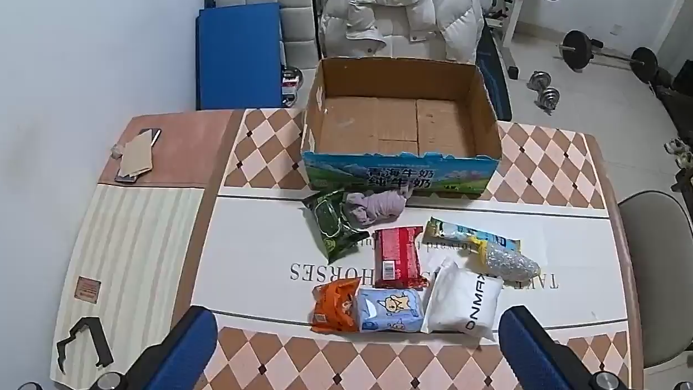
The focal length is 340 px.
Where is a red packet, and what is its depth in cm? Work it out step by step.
Location: (398, 256)
Edges: (397, 227), (400, 288)
Size in pixels = √((400 - 397)² + (288 - 227)²) = 61 px
Real size ≈ 9.7 cm
Distance = focal length · real size / size in pixels = 340 · 9.7 / 61 = 54.1 cm
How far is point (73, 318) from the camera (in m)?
0.479
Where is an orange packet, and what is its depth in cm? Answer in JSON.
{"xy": [335, 305], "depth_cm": 47.6}
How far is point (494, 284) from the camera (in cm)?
48.6
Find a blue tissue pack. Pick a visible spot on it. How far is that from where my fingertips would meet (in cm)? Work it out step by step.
Where the fingertips would meet: pixel (356, 296), depth ≈ 13.1 cm
Blue tissue pack: pixel (389, 309), depth ≈ 47.8 cm
Ahead = object depth - fingertip depth = 47.8 - 13.1 = 34.7 cm
Right of the fingertips ≈ 4.7 cm
Down from the fingertips ≈ 11.2 cm
Total distance = √(ahead² + right² + down²) = √(34.7² + 4.7² + 11.2²) = 36.8 cm
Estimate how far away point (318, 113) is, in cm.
64.8
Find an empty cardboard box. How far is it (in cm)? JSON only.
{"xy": [400, 119], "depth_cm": 68.8}
